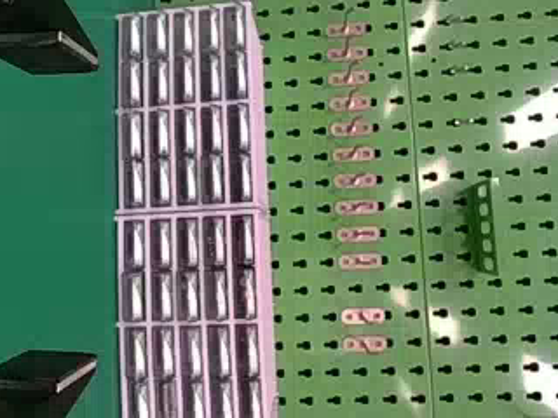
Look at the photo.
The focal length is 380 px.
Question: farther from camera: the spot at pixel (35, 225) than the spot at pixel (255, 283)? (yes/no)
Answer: No

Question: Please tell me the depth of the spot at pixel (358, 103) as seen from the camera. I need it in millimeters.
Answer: 720 mm

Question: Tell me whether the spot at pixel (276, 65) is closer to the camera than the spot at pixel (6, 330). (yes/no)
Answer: No

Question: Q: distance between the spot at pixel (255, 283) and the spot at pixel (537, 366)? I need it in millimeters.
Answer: 529 mm

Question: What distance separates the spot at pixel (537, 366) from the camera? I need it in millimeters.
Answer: 652 mm

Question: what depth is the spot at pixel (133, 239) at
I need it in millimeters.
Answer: 574 mm

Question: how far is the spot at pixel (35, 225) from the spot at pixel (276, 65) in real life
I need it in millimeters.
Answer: 519 mm

